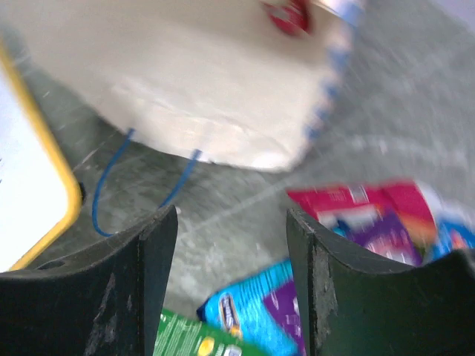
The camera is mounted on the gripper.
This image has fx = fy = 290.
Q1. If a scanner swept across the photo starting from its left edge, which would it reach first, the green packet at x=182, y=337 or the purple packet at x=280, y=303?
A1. The green packet

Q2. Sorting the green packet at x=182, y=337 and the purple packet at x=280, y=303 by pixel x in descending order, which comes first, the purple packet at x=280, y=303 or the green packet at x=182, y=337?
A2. The purple packet

